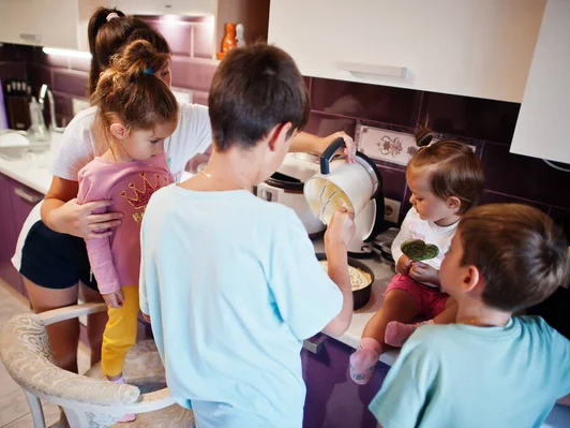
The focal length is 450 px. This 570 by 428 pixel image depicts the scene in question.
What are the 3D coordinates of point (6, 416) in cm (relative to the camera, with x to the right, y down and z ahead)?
(-115, 84, 188)

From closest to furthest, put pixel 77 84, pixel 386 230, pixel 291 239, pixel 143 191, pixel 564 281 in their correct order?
pixel 291 239 → pixel 564 281 → pixel 143 191 → pixel 386 230 → pixel 77 84

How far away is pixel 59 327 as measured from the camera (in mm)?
1468

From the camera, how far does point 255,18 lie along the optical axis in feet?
5.36

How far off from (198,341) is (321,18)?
0.93 m

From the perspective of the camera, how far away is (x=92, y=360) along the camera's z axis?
5.21 feet

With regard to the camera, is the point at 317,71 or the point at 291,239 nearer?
the point at 291,239

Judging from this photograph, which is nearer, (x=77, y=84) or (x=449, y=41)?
(x=449, y=41)

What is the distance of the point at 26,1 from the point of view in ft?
7.24

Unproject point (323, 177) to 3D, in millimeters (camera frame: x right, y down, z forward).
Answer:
(98, -93, 1144)

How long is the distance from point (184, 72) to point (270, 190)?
99 cm

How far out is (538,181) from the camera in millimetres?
1301

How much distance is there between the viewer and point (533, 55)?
93cm

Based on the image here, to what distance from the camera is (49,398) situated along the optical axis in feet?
2.91

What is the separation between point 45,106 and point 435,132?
2.59 meters

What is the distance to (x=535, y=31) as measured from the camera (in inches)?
36.7

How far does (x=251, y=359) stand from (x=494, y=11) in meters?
0.89

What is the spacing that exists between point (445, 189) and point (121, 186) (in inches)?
32.2

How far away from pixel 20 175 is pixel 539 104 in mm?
2045

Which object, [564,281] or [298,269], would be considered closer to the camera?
[298,269]

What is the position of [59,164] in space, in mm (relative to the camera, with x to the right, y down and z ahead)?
(-622, -136, 1250)

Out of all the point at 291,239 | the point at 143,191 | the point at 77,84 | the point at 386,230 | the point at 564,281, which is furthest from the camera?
the point at 77,84

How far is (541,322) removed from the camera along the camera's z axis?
2.82ft
